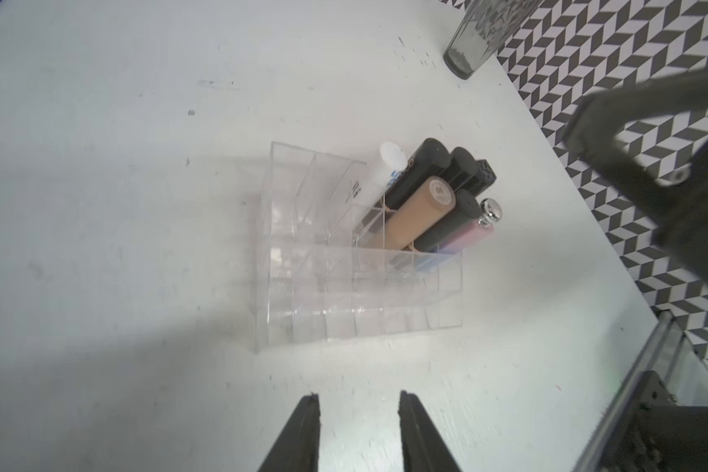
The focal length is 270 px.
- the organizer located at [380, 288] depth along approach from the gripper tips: 13.3 cm.
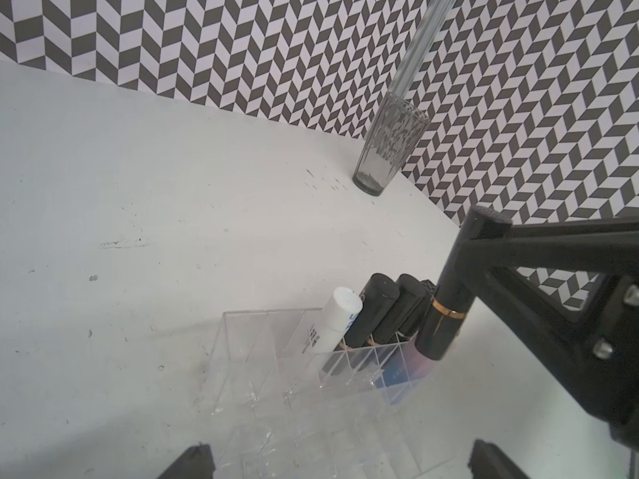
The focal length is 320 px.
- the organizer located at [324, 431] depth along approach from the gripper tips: 9.6 cm.
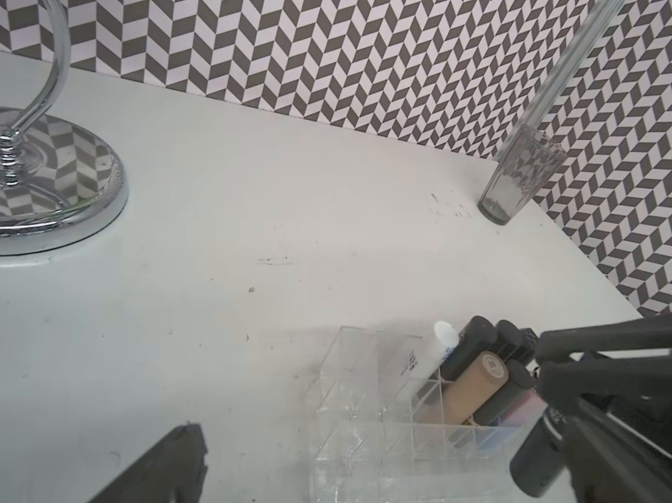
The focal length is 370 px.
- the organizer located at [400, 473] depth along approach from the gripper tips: 9.9 cm.
